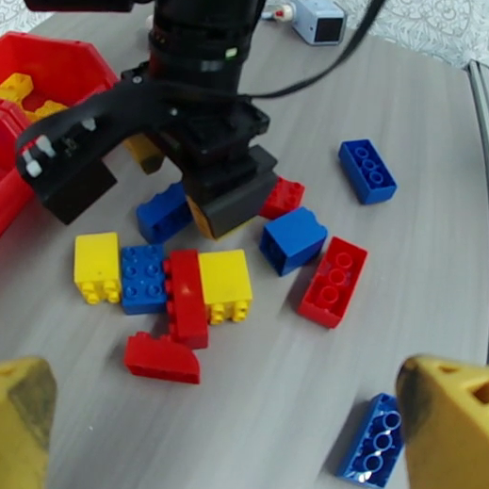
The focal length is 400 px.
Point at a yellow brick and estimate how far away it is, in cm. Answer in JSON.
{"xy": [96, 251], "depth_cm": 27.1}
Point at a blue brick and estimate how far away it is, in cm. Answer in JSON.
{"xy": [373, 185], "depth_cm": 33.7}
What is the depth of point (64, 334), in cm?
25.9
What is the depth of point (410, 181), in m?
0.37
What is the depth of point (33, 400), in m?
0.08
